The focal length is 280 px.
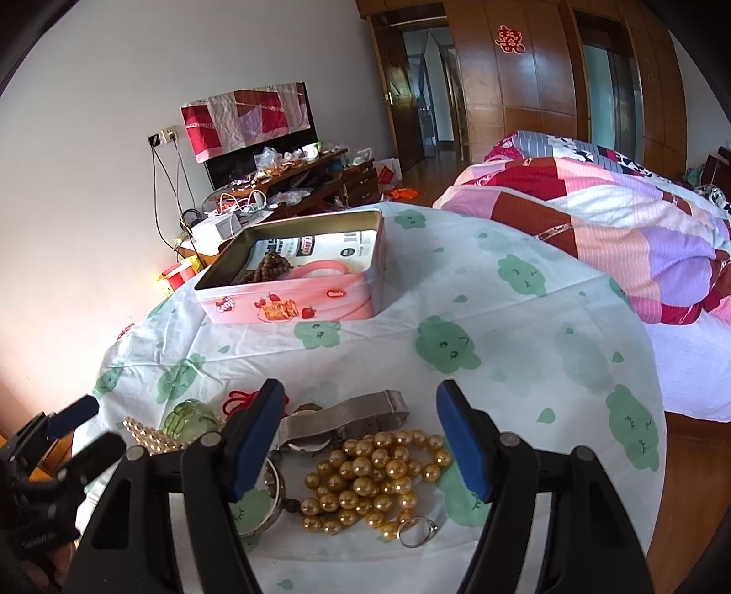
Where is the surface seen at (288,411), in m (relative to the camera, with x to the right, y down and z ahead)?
(-0.050, 0.073, 0.191)

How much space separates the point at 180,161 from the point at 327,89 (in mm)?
1436

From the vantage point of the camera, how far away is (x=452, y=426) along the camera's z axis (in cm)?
8.8

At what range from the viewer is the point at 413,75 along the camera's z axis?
2.732m

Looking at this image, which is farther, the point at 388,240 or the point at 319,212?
the point at 319,212

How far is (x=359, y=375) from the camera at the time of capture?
0.206 metres

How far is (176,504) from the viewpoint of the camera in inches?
5.20

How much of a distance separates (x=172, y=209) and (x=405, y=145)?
2770mm

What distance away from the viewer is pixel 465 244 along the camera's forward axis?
30.8 centimetres

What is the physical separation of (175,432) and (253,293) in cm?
14.5

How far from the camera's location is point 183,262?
49.03 inches

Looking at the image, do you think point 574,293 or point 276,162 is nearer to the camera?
point 574,293

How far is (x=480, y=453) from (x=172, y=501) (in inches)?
8.02

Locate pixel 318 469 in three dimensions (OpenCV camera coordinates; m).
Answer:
(-0.022, 0.093, 0.145)

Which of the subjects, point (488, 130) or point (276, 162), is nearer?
point (276, 162)

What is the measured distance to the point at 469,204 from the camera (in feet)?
1.710

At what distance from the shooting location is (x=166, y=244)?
1241 millimetres

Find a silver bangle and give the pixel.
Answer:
(270, 507)
